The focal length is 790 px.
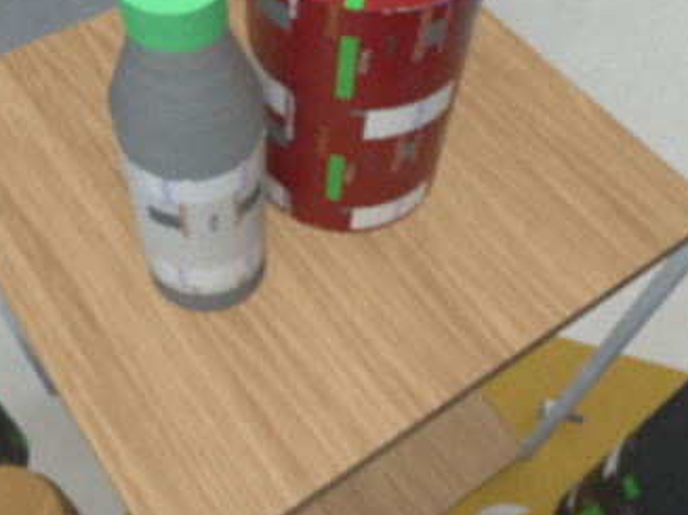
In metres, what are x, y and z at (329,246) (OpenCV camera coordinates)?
(-0.007, -0.004, 0.341)

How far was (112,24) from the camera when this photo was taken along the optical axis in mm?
407

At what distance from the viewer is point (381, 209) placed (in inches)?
12.93

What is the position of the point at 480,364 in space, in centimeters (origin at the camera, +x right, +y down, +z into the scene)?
(5.4, 4.3, 31.5)

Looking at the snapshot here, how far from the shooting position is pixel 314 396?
0.30 meters

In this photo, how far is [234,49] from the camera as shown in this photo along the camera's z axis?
0.23 m

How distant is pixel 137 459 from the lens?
0.926 ft

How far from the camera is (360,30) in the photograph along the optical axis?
0.815 ft

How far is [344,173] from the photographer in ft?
1.00

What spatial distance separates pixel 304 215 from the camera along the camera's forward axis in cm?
33.4

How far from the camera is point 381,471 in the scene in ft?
2.00
